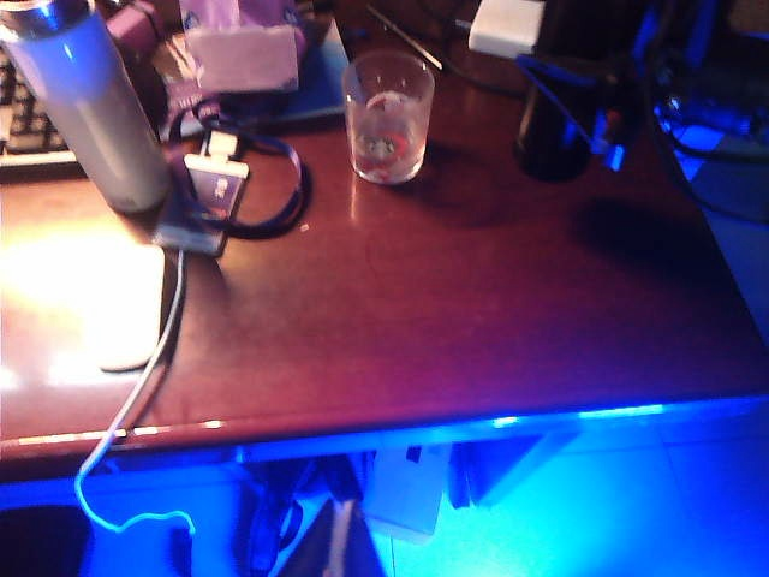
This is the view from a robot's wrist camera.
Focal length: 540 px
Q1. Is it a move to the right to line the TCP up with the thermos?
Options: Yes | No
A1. Yes

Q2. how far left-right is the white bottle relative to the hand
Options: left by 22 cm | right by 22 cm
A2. left by 22 cm

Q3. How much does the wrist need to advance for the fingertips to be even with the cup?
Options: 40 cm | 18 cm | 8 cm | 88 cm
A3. 40 cm

